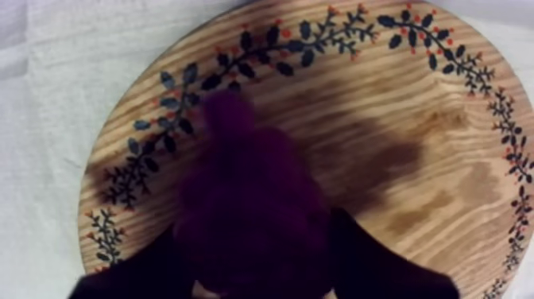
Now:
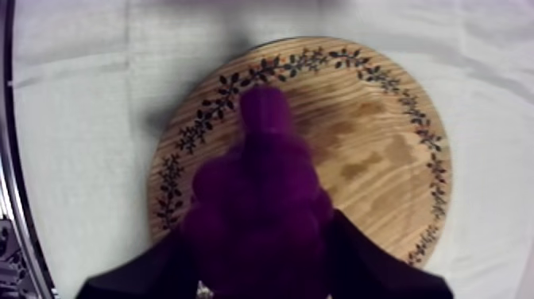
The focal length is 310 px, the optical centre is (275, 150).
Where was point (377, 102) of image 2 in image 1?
[456, 111]
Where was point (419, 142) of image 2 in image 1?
[508, 172]
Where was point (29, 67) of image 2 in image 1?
out of view
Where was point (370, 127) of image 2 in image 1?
[441, 152]
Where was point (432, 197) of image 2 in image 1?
[509, 245]
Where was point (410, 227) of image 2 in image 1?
[473, 284]
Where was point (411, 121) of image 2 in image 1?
[502, 140]
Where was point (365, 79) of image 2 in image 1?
[441, 69]
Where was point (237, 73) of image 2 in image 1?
[194, 65]
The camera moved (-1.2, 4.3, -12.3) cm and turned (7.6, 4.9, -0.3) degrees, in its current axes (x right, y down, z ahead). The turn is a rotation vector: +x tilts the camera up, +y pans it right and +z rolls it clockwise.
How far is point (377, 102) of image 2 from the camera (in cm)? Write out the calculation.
Same point in image 1: (456, 111)
Lens distortion: too large to triangulate
Estimated depth: about 27.0 cm
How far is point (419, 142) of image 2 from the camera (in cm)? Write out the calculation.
Same point in image 1: (508, 172)
Lens distortion: too large to triangulate
Estimated depth: about 28.4 cm
